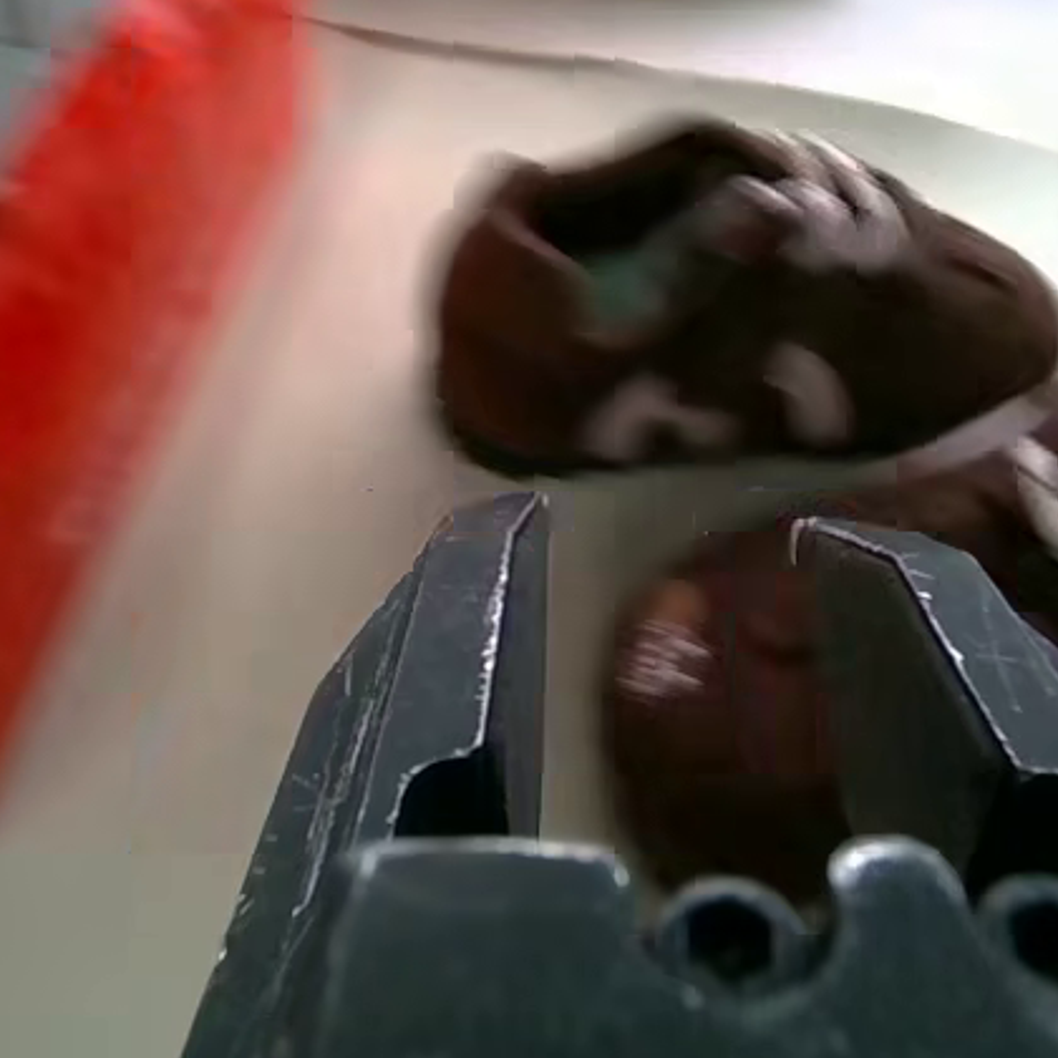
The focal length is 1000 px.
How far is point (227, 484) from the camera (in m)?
0.211
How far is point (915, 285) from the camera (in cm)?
20.0
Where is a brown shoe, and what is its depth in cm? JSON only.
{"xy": [724, 290], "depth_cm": 18.8}
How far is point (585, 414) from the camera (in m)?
0.196
